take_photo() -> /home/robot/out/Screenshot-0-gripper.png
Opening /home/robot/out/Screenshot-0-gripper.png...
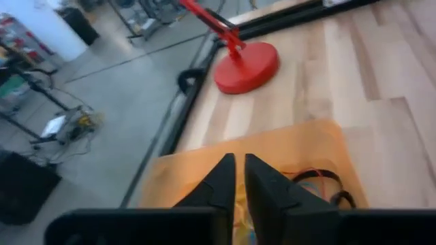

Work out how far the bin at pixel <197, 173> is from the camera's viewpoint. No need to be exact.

0.3 m

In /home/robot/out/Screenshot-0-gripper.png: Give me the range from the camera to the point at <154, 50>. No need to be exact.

3.3 m

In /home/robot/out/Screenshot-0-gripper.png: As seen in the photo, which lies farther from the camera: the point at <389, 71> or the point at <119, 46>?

the point at <119, 46>

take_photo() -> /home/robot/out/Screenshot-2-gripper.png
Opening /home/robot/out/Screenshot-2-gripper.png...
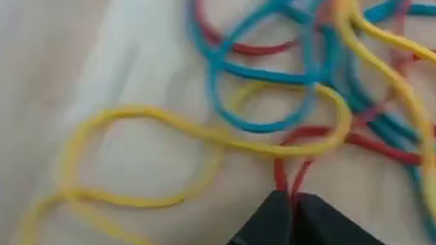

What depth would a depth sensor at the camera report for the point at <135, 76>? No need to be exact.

0.1 m

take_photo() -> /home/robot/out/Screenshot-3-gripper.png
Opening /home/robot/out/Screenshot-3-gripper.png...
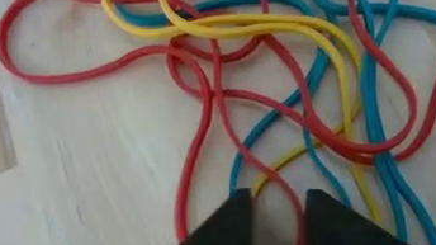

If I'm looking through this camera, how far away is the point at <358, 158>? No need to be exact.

0.1 m

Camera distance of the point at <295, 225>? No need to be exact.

0.1 m

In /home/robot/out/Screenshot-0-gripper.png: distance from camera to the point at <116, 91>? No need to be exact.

2.9 m

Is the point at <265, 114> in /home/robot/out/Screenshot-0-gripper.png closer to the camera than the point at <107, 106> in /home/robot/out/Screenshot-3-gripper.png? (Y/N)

N

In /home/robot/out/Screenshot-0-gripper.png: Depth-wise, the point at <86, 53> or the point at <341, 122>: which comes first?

the point at <341, 122>

